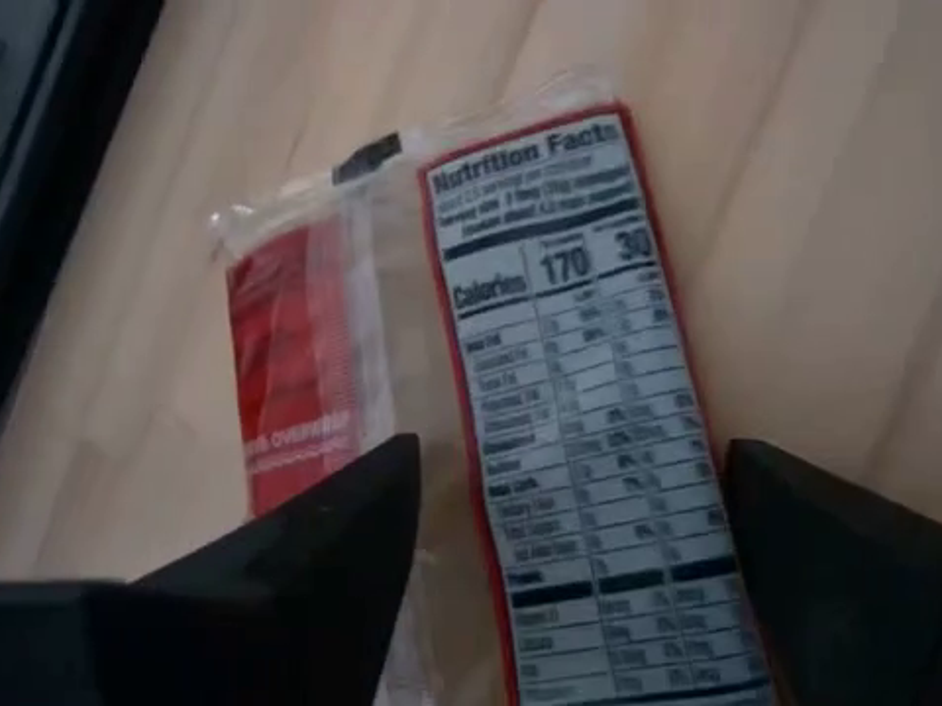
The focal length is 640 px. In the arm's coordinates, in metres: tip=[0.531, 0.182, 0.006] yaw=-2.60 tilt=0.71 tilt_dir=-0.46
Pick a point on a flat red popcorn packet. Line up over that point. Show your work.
Flat red popcorn packet: pixel (560, 414)
Spot straight below the gripper: (583, 469)
Offset right in the picture ≈ -0.004 m
Offset up in the picture ≈ 0.009 m
Picture right, in the arm's axes = (cos(yaw), sin(yaw)) = (cos(-2.60), sin(-2.60)) = (-0.857, -0.516)
Picture up, in the arm's axes = (-sin(yaw), cos(yaw)) = (0.516, -0.857)
Move = offset right * picture right + offset up * picture up = -0.004 * (-0.857, -0.516) + 0.009 * (0.516, -0.857) = (0.008, -0.006) m
New position = tip + move = (0.531, 0.182) + (0.008, -0.006) = (0.539, 0.176) m
Distance to move = sqrt(0.008^2 + (-0.006)^2) = 0.010 m
Already lined up (within 0.02 m)? 0.010 < 0.02, so yes
